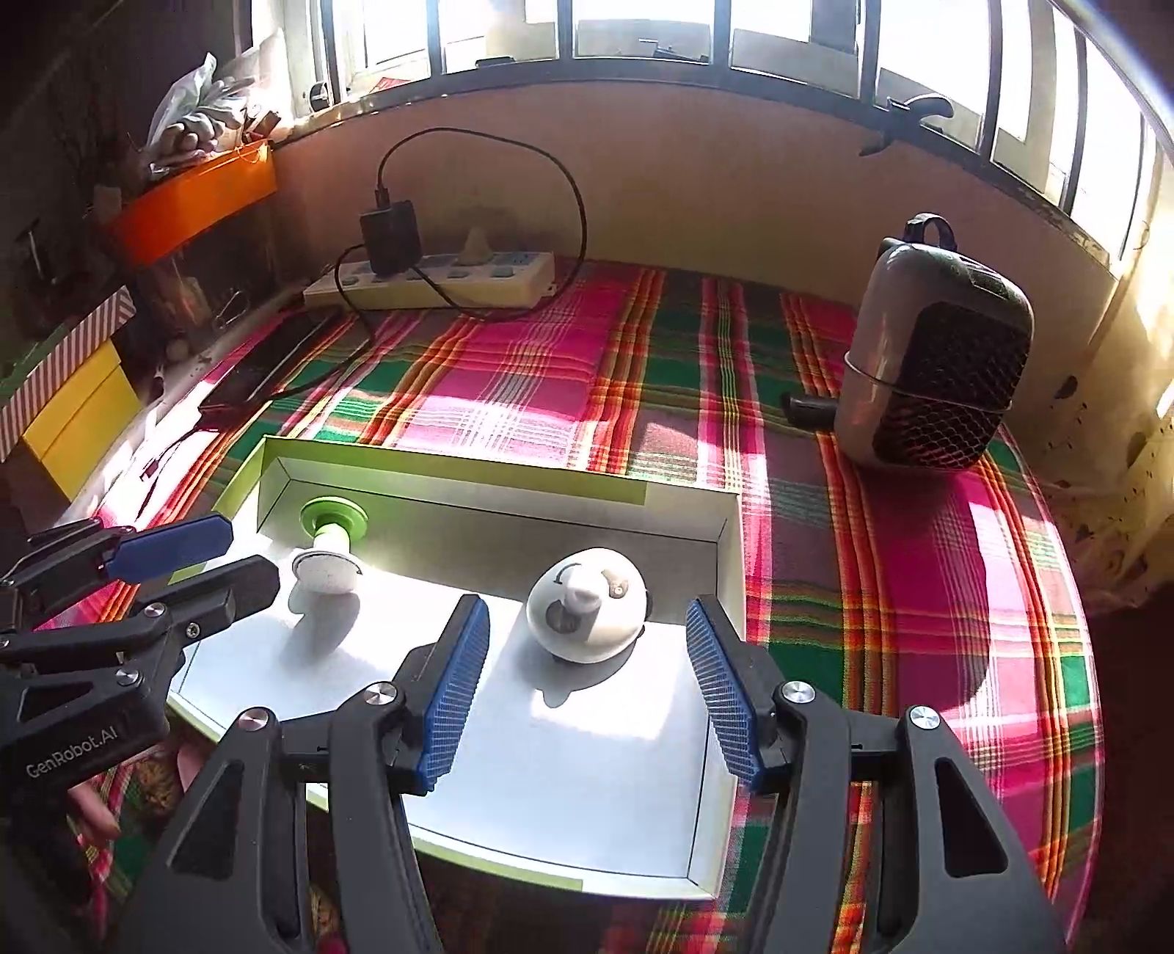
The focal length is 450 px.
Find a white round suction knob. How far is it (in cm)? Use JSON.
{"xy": [588, 604], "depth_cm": 15.5}
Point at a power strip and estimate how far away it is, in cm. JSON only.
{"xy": [515, 279], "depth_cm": 33.5}
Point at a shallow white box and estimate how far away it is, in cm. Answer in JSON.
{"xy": [588, 776], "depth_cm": 13.5}
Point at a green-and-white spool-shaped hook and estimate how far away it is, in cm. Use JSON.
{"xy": [336, 521], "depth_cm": 18.0}
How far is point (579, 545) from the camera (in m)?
0.197
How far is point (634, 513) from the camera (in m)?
0.191
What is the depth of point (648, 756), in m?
0.139
